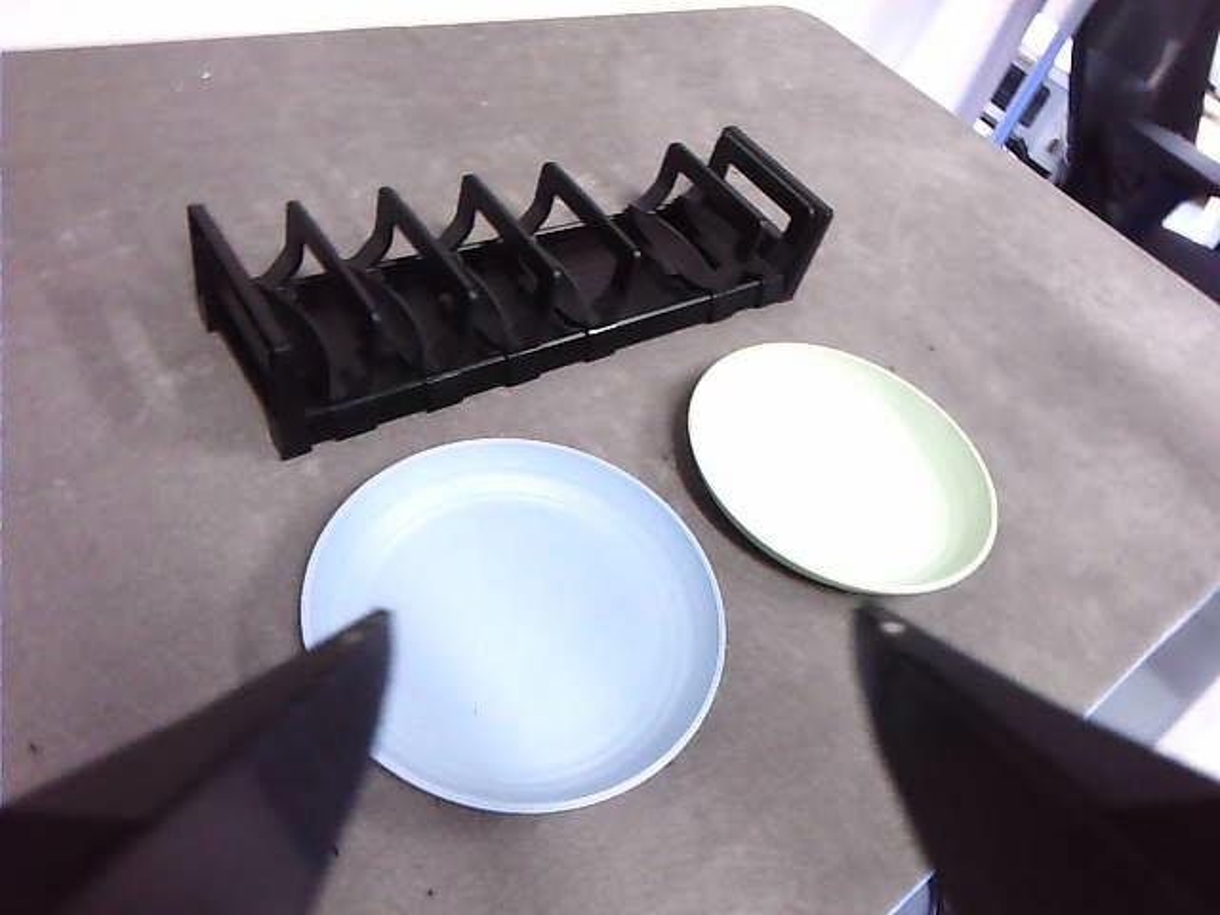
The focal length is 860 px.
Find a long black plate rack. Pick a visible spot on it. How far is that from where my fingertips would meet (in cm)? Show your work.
Where the fingertips would meet: pixel (624, 633), depth ≈ 13.3 cm
Long black plate rack: pixel (357, 344), depth ≈ 49.3 cm
Ahead = object depth - fingertip depth = 49.3 - 13.3 = 36.0 cm
Right of the fingertips ≈ -15.2 cm
Down from the fingertips ≈ -9.2 cm
Straight-line distance = √(ahead² + right² + down²) = √(36.0² + (-15.2)² + (-9.2)²) = 40.1 cm
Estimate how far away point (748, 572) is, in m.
0.490
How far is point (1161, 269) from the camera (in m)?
0.868
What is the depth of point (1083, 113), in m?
1.512
